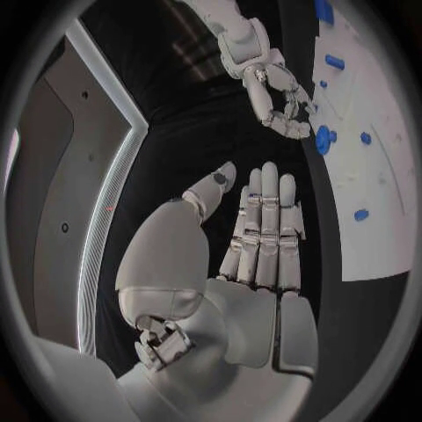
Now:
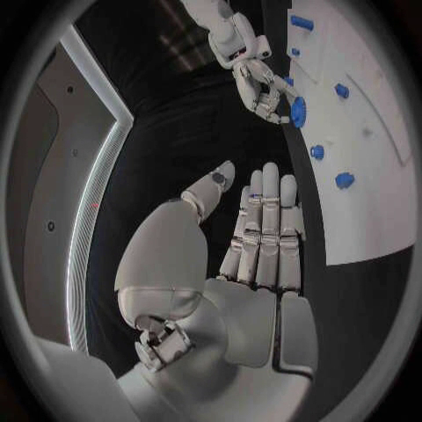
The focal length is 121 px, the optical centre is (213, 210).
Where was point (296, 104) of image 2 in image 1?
[321, 132]
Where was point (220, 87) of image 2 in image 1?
[234, 98]
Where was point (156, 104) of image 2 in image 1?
[171, 112]
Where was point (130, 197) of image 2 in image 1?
[146, 205]
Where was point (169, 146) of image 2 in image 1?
[185, 156]
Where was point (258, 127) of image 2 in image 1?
[274, 140]
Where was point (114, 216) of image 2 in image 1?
[129, 223]
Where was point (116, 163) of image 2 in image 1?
[130, 170]
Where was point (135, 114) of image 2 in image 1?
[150, 122]
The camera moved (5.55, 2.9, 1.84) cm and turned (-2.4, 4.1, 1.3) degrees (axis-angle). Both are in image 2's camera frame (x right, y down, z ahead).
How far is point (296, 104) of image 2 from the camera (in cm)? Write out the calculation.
Match in image 1: (321, 132)
Lens distortion: too large to triangulate
Depth ≈ 19.5 cm
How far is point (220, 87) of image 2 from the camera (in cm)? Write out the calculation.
Match in image 1: (234, 98)
Lens distortion: too large to triangulate
Depth ≈ 103.1 cm
